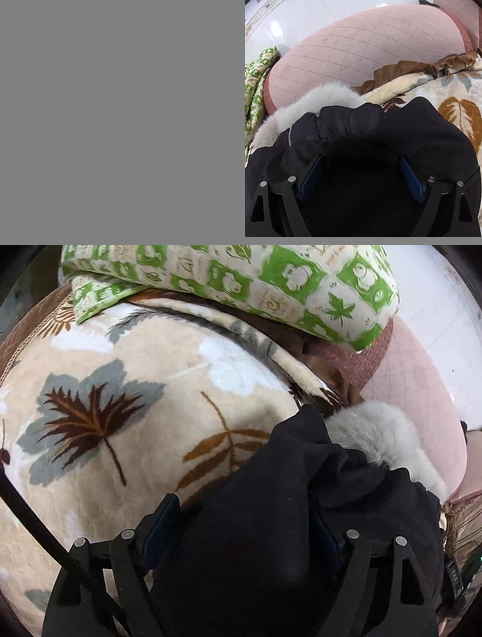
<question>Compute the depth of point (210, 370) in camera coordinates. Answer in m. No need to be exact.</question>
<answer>roughly 0.17 meters</answer>
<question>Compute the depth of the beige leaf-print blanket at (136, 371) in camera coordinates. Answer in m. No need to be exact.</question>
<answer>roughly 0.15 meters</answer>
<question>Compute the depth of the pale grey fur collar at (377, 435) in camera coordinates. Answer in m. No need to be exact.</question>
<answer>roughly 0.13 meters</answer>
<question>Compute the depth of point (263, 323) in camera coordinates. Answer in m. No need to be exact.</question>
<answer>roughly 0.18 meters</answer>
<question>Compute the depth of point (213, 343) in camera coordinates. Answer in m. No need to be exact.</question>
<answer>roughly 0.18 meters</answer>
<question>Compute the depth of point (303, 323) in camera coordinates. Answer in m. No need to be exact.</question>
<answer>roughly 0.14 meters</answer>
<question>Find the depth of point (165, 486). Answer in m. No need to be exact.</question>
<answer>roughly 0.13 meters</answer>
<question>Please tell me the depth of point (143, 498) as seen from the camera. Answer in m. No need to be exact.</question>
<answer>roughly 0.12 meters</answer>
